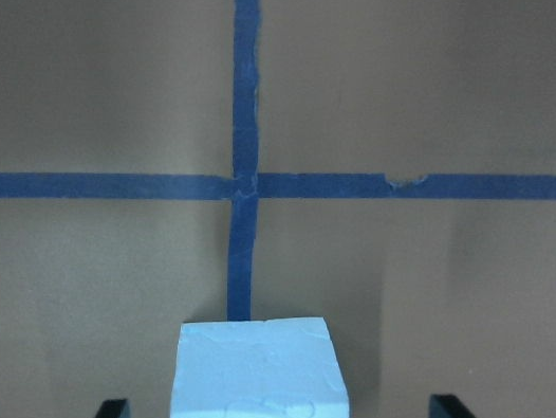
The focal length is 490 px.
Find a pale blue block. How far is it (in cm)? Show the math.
Position in the image: (260, 413)
Opposite edges: (172, 401), (348, 401)
Size in the image = 348 − 172 = 176 px
True size ≈ 5.6 cm
Depth = focal length × true size ÷ size in the image = 490 × 5.6 ÷ 176 = 15.6 cm
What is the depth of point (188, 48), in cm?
17.5
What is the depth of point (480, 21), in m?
0.172
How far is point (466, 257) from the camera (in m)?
0.200
